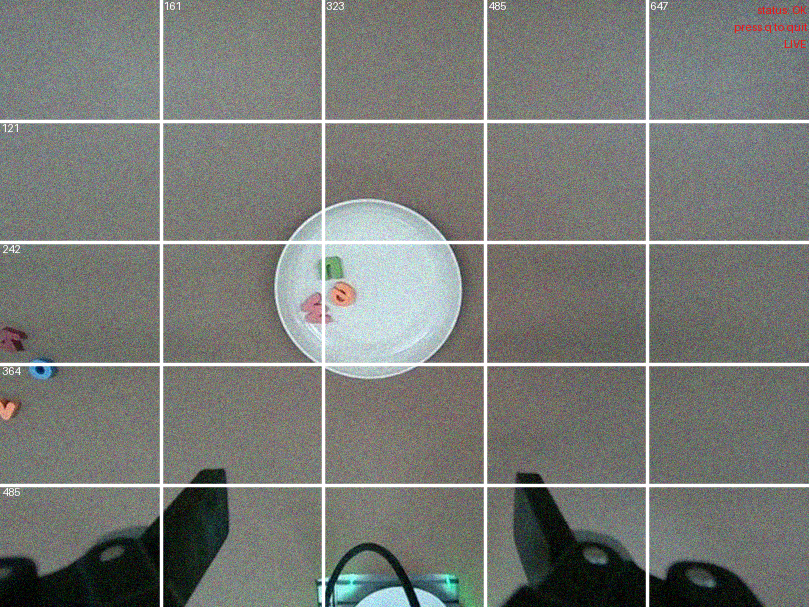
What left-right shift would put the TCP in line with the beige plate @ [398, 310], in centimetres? 0.5 centimetres right.
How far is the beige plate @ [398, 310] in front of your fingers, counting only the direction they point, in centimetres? 38.8 centimetres.
